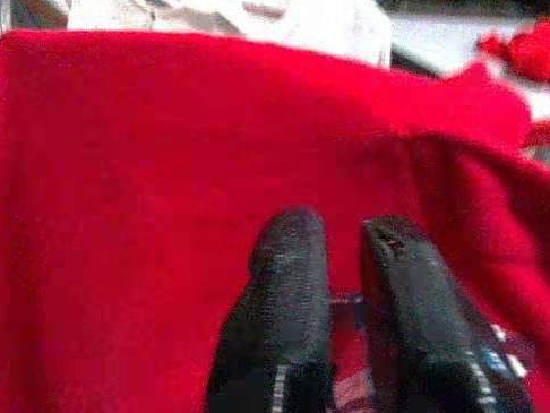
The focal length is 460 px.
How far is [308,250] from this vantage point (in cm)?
7.4

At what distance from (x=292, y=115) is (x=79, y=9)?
49.8 centimetres

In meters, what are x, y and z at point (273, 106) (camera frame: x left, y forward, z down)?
(0.000, 0.123, -0.026)

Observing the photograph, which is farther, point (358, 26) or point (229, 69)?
point (358, 26)

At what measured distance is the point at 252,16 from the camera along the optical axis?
2.539 ft

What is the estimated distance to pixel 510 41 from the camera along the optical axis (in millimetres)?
768

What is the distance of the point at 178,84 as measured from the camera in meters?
0.122

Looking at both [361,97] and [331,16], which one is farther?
[331,16]

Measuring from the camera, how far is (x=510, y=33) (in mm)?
945

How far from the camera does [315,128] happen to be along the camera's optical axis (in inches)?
4.84

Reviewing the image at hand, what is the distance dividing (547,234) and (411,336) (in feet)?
0.217

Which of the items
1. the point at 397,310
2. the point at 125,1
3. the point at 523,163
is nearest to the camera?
the point at 397,310

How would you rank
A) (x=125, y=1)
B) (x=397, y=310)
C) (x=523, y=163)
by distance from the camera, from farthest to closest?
(x=125, y=1), (x=523, y=163), (x=397, y=310)

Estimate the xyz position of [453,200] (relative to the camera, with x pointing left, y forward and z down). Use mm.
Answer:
(-46, 117, -1)

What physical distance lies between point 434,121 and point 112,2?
648 mm

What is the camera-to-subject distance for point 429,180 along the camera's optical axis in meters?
0.120

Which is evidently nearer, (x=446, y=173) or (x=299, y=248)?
(x=299, y=248)

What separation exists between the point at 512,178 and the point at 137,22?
65.5 cm

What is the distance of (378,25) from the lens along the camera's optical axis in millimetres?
745

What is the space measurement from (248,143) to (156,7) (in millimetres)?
588

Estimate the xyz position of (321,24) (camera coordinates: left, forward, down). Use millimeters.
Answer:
(-78, 757, -301)

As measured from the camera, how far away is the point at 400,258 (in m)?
0.072
